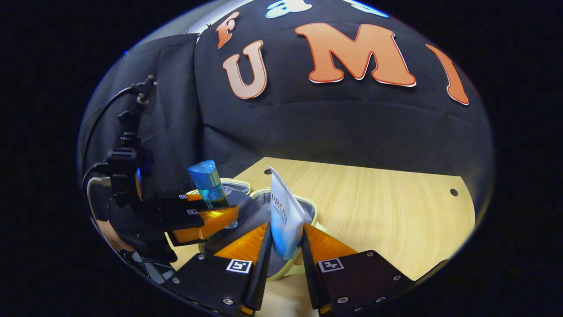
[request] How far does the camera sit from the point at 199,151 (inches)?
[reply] Its depth is about 33.2in.
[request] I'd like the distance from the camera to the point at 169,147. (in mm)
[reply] It's roughly 653mm from the lens.
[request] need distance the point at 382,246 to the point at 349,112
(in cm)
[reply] Estimated: 46.5cm.
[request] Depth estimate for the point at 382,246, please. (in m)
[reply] I'd say 0.214m.
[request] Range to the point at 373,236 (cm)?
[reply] The camera is 25.6cm from the point at 373,236.
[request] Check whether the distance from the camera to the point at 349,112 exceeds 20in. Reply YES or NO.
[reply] NO.
